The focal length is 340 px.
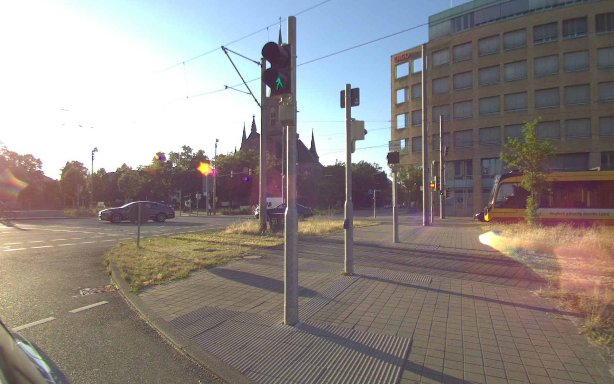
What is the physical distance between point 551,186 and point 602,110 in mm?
25469

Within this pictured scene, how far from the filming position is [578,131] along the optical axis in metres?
35.3

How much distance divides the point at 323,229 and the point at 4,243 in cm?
1126

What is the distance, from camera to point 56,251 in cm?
960

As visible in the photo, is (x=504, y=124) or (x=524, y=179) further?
(x=504, y=124)

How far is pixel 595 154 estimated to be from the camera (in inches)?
1360

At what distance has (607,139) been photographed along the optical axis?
34.2 metres

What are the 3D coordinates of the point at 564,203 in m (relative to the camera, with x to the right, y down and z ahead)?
(14.82, 0.62, 19.37)

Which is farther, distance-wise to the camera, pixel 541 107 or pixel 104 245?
pixel 541 107

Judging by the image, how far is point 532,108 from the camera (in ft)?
122

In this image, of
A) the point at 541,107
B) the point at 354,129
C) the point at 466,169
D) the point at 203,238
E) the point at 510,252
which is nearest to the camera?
the point at 354,129

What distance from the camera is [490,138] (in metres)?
39.4

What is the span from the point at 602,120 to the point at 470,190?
14.4 m

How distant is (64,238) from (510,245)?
50.5 feet

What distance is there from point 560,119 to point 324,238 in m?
36.5

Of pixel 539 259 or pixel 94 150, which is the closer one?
pixel 539 259

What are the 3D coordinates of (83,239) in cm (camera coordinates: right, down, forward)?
(-829, 173, 1256)

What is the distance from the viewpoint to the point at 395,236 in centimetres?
1276

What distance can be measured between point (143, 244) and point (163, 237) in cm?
318

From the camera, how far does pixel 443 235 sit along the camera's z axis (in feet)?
42.6

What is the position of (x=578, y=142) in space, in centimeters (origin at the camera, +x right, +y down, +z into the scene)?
(2834, -507, 3516)

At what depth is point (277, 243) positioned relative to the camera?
1096cm

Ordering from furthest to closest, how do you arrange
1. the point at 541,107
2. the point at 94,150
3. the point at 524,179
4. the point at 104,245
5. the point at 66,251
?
the point at 94,150
the point at 541,107
the point at 524,179
the point at 104,245
the point at 66,251
